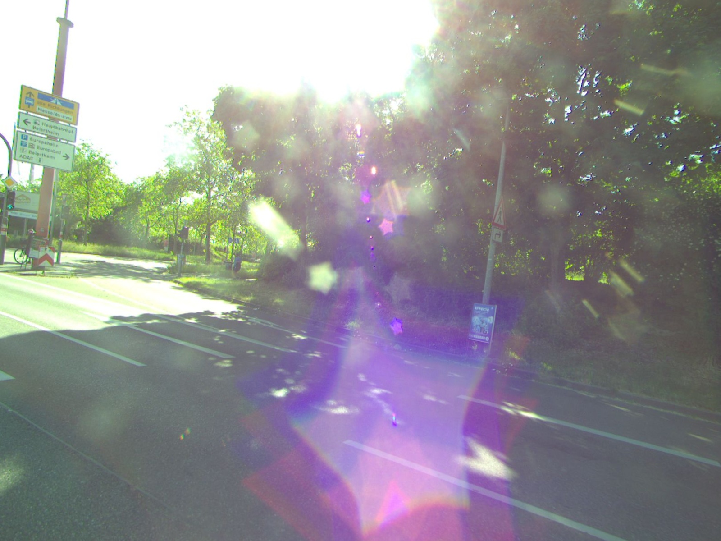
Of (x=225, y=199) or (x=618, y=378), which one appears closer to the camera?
(x=618, y=378)

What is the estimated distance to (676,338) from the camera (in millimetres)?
11369

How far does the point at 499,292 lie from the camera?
13.8 m

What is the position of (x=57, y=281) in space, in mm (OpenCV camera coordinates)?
(-10849, 371, 16299)

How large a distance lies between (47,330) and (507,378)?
27.5 feet

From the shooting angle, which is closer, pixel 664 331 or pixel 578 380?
pixel 578 380

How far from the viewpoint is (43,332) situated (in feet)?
23.6

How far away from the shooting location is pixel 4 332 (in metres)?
6.96

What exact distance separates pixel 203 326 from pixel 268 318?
3.32 meters

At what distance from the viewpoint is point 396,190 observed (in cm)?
1477

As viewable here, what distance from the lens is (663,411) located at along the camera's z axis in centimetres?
763

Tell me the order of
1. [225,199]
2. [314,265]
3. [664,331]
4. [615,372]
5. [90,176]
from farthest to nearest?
[90,176]
[225,199]
[314,265]
[664,331]
[615,372]

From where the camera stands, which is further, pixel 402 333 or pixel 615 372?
pixel 402 333

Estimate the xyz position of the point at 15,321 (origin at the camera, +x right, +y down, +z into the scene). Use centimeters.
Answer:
(-596, 86, 787)

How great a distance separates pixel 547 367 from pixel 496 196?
476 centimetres

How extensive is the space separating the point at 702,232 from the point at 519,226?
4820mm

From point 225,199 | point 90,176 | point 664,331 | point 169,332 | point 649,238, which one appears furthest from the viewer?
point 90,176

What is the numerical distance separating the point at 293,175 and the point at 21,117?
11.3m

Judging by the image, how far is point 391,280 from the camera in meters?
16.0

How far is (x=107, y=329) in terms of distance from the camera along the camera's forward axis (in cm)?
833

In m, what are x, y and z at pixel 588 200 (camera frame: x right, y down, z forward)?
(5.46, -1.59, 10.51)

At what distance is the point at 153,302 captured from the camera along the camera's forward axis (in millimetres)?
13664

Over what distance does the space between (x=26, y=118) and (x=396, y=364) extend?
1854 centimetres
